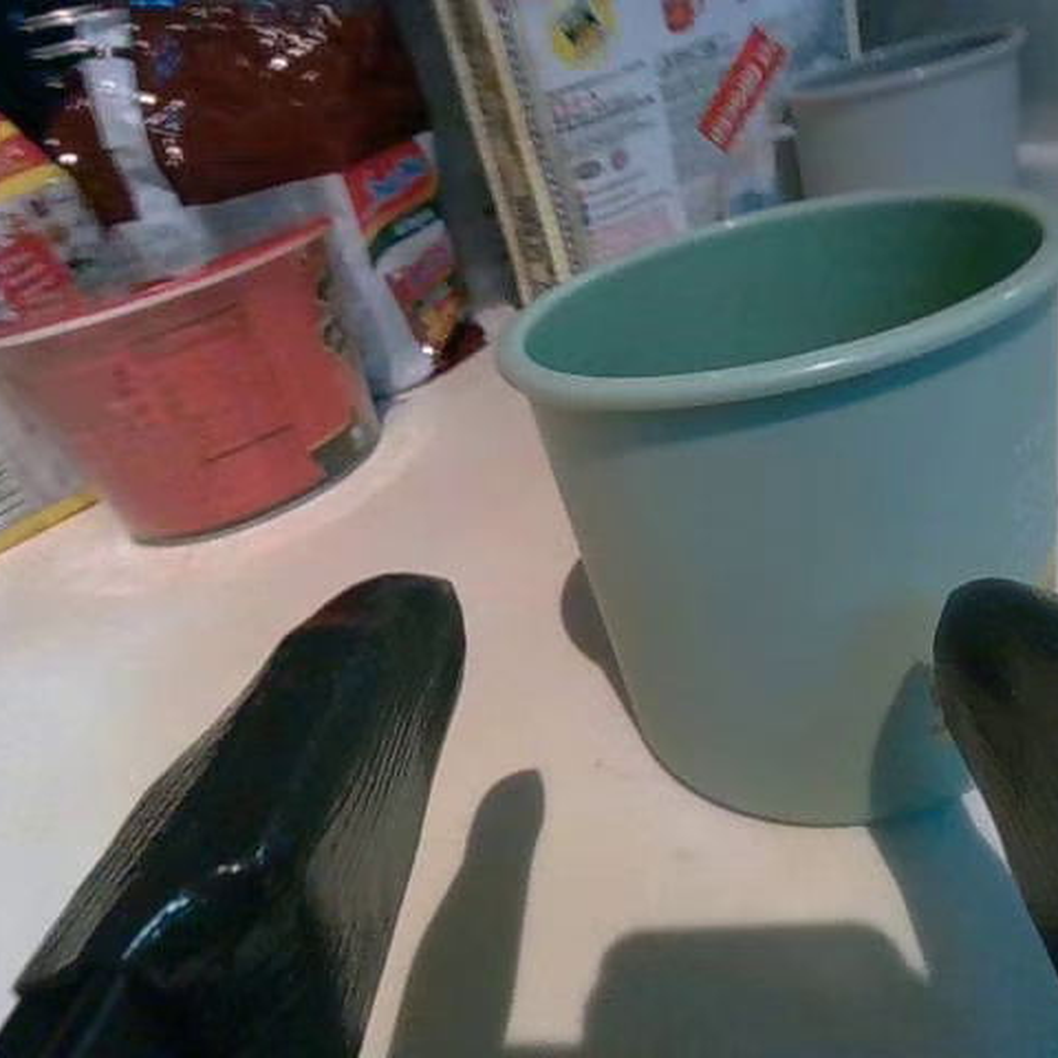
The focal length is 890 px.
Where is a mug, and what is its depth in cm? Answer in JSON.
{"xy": [792, 406], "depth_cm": 10.7}
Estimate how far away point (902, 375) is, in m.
0.105
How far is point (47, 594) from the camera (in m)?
0.311
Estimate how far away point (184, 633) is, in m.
0.260
